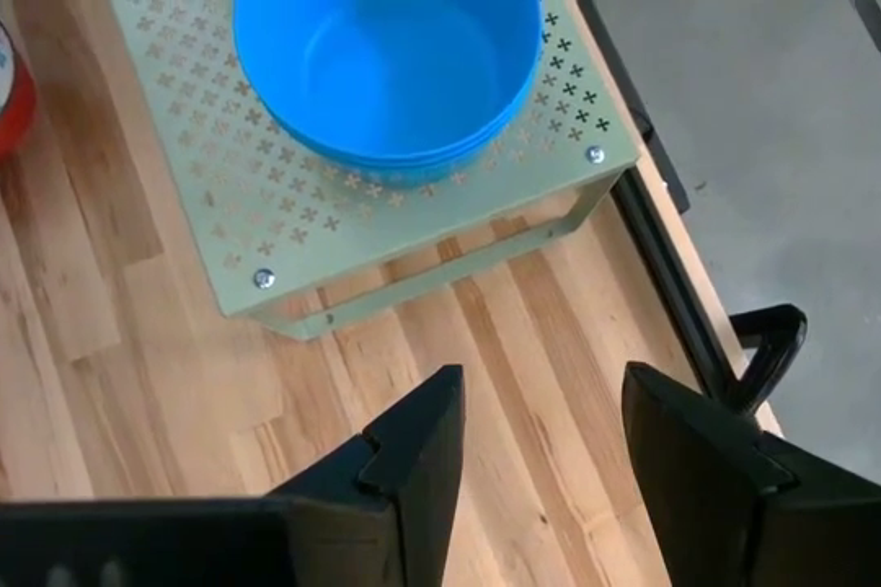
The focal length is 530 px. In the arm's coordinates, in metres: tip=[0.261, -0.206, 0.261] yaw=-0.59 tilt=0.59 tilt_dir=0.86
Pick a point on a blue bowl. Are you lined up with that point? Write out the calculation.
Blue bowl: at (389, 79)
Where the gripper would land: (481, 405)
Error right in the image ≈ -0.052 m
Error up in the image ≈ 0.147 m
Image right, in the arm's axes = (cos(yaw), sin(yaw)) = (cos(-0.59), sin(-0.59)) = (0.831, -0.556)
Image up, in the arm's axes = (-sin(yaw), cos(yaw)) = (0.556, 0.831)
Move = error right × image right + error up × image up = -0.052 × (0.831, -0.556) + 0.147 × (0.556, 0.831) = (0.039, 0.151) m
Target = tip + move = (0.261, -0.206) + (0.039, 0.151) = (0.300, -0.055) m
Length of the move = √(0.039² + 0.151²) = 0.156 m
Lined up (within 0.02 m)? 0.156 ≥ 0.02, so no
